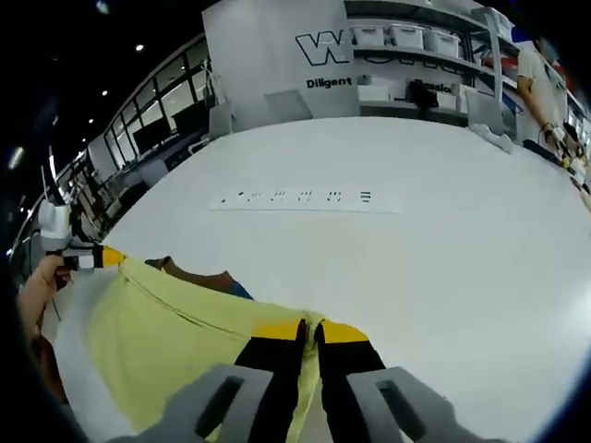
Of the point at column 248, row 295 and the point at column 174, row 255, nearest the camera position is the point at column 248, row 295.
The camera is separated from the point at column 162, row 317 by 6 inches.
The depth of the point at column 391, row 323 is 5 inches.
